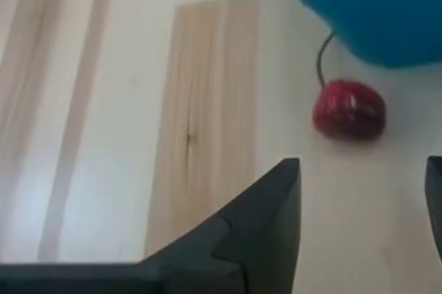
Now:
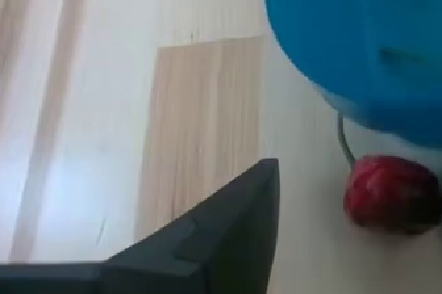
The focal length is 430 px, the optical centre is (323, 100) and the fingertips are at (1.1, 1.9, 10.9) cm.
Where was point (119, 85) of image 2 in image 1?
[144, 36]
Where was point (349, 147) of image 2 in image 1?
[322, 73]
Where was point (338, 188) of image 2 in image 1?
[314, 107]
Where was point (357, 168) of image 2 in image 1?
[326, 91]
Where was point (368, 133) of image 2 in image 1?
[338, 65]
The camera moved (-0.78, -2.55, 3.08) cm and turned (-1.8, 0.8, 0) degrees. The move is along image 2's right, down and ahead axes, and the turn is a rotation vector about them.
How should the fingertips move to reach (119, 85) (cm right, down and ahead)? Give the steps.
In image 1: (144, 36)
Lens distortion: small
Without the rotation = (144, 36) rotated by (1.8, -0.8, 0) degrees = (136, 22)
Disparity in y = 22 − 85 = -63 px
Pixels from centre = 22 − 100 = -78 px
Depth = (focal length × move down − pixels from centre × move ahead) ÷ disparity = (430 × (-2.55) − (-78) × 3.08) ÷ (-63) = (-1096.5 − (-240.24)) ÷ (-63) = -856.26 ÷ (-63) = 13.6 cm
Right of the camera = (x − centre x) × depth ÷ focal length = (119 − 323) × 13.6 ÷ 430 = -6.5 cm
Down from the camera = (y − centre y) × depth ÷ focal length = (85 − 100) × 13.6 ÷ 430 = -0.5 cm
From the fingertips = (right, down, depth) − fingertips = (-6.5, -0.5, 13.6) − (1.1, 1.9, 10.9) = (-7.6, -2.4, 2.7) cm
Between the fingers? no
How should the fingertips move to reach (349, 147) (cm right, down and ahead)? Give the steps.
In image 1: (322, 73)
Lens distortion: small
Without the rotation = (322, 73) rotated by (1.8, -0.8, 0) degrees = (316, 59)
Disparity in y = 59 − 147 = -88 px
Pixels from centre = 59 − 100 = -41 px
Depth = (focal length × move down − pixels from centre × move ahead) ÷ disparity = (430 × (-2.55) − (-41) × 3.08) ÷ (-88) = (-1096.5 − (-126.28)) ÷ (-88) = -970.22 ÷ (-88) = 11.0 cm
Right of the camera = (x − centre x) × depth ÷ focal length = (349 − 323) × 11.0 ÷ 430 = 0.7 cm
Down from the camera = (y − centre y) × depth ÷ focal length = (147 − 100) × 11.0 ÷ 430 = 1.2 cm
From the fingertips = (right, down, depth) − fingertips = (0.7, 1.2, 11.0) − (1.1, 1.9, 10.9) = (-0.4, -0.7, 0.1) cm
Between the fingers? yes
